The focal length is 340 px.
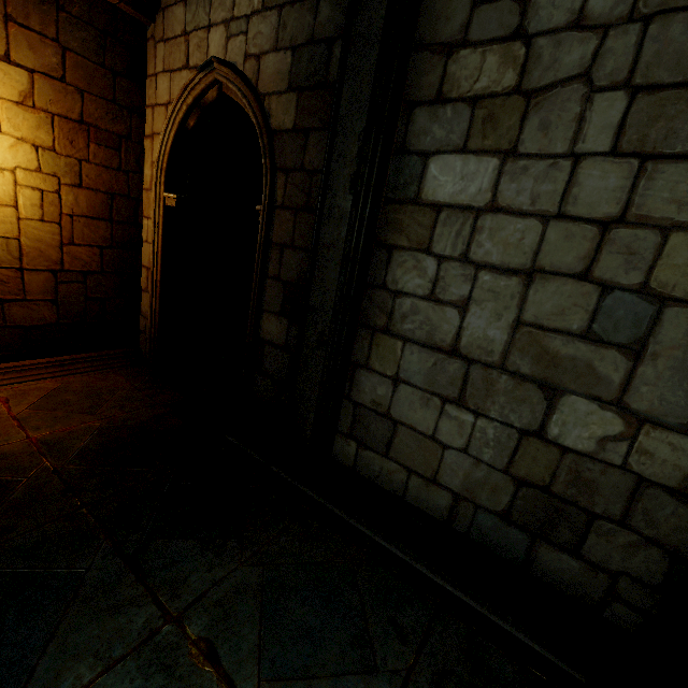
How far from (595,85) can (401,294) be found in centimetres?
174

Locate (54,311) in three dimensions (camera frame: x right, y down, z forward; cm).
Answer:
(-377, -43, 448)

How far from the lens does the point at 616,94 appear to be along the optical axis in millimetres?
2014

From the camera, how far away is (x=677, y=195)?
6.29ft

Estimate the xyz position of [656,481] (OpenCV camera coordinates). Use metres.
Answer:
(1.93, 0.85, 2.13)

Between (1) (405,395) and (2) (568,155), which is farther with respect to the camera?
(1) (405,395)

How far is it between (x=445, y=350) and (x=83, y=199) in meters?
4.83

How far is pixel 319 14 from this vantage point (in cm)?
299

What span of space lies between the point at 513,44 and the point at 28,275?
17.8 ft

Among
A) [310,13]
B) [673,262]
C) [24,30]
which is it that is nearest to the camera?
[673,262]

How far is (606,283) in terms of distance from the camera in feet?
6.99

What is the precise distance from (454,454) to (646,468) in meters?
1.20

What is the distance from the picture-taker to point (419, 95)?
2645 mm

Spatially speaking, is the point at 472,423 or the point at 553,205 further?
the point at 472,423

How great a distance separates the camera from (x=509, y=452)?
8.48 feet

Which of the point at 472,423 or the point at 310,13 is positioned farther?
the point at 310,13

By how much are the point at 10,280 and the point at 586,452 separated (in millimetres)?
6010

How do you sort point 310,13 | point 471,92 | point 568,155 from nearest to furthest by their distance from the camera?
point 568,155 < point 471,92 < point 310,13

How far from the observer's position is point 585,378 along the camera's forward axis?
7.43 feet

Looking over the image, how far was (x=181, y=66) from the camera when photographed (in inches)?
163

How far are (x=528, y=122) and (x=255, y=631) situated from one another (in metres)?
3.65

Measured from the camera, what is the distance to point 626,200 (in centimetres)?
204

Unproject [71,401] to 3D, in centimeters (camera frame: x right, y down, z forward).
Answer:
(-321, 68, 405)
